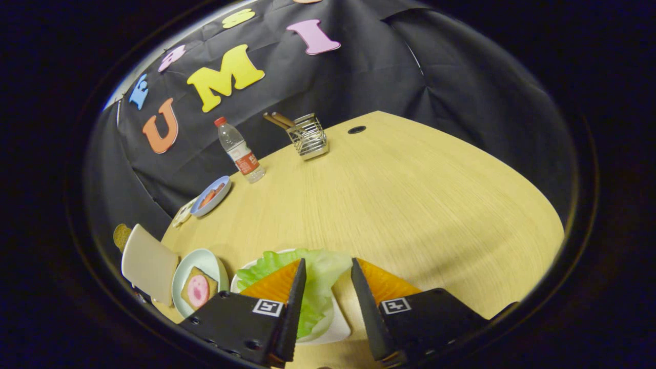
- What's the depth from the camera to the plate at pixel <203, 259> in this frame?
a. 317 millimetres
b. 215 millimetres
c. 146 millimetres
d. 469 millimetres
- b
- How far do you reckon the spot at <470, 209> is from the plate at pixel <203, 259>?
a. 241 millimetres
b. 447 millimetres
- b
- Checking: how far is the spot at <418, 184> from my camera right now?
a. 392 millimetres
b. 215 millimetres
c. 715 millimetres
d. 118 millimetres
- b
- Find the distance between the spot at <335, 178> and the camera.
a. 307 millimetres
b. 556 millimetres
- a
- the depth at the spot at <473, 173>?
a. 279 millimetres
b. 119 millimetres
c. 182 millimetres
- c
